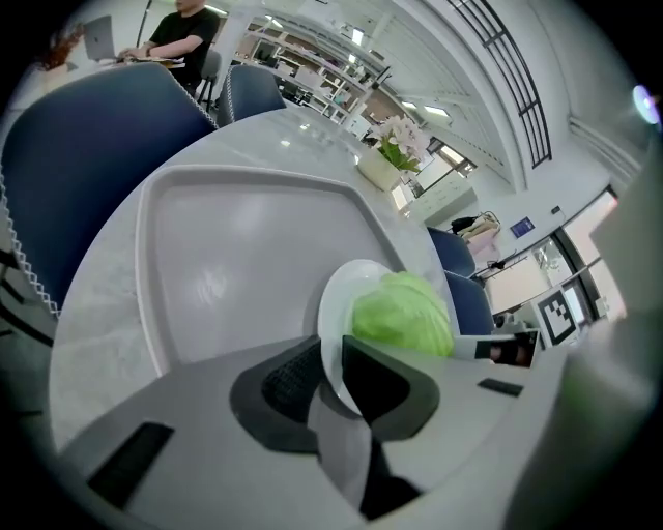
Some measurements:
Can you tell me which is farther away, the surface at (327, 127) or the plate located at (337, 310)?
the surface at (327, 127)
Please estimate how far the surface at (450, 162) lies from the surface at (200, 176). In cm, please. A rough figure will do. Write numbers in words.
six hundred five centimetres
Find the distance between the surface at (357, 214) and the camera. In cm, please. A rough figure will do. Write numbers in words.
twenty-four centimetres
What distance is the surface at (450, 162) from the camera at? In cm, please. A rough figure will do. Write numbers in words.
three hundred sixty-six centimetres
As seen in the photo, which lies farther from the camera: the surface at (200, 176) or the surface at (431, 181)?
the surface at (431, 181)
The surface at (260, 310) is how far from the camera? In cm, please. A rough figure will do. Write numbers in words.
ten centimetres
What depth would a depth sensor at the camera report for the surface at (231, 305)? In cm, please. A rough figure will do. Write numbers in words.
nine centimetres
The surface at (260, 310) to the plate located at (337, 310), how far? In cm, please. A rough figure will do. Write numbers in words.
six centimetres
